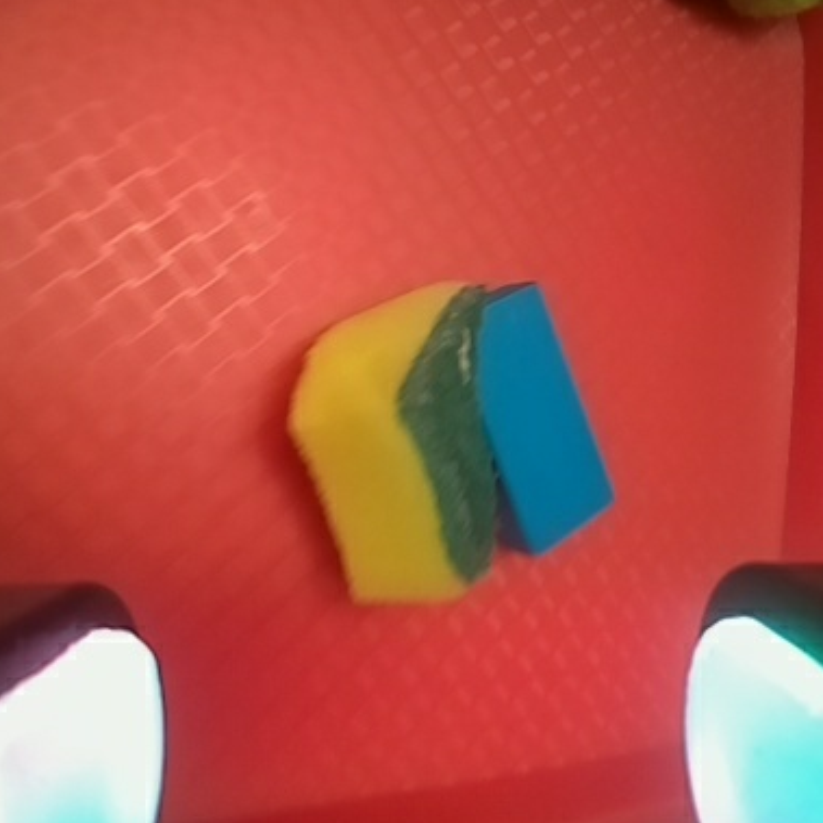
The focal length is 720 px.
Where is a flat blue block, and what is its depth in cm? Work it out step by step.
Location: (539, 413)
Opposite edges: (502, 293), (570, 536)
Apparent span = √((570 − 502)² + (536 − 293)²) = 252 px
Physical span ≈ 6.2 cm
Depth = focal length × physical span / apparent span = 720 × 6.2 / 252 = 17.7 cm
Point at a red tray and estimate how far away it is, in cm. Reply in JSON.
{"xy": [74, 105], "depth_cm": 14.3}
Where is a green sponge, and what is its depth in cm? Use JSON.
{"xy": [387, 441], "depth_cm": 13.2}
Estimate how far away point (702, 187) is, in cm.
22.2
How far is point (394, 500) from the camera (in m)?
0.14
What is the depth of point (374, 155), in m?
0.17
